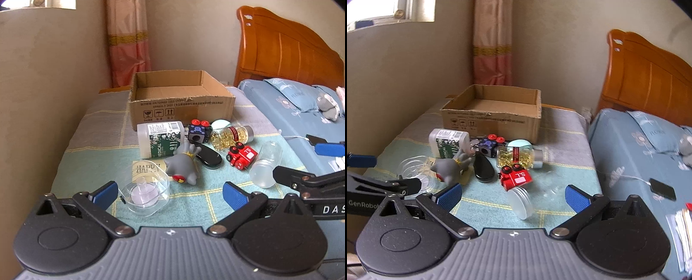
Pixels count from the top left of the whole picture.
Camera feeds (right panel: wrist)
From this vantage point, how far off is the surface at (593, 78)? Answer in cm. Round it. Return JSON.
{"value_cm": 105}
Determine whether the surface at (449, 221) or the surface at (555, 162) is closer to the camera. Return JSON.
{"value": "surface at (449, 221)"}
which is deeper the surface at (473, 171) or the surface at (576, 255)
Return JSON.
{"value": "surface at (473, 171)"}
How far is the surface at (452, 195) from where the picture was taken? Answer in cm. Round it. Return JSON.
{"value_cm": 11}
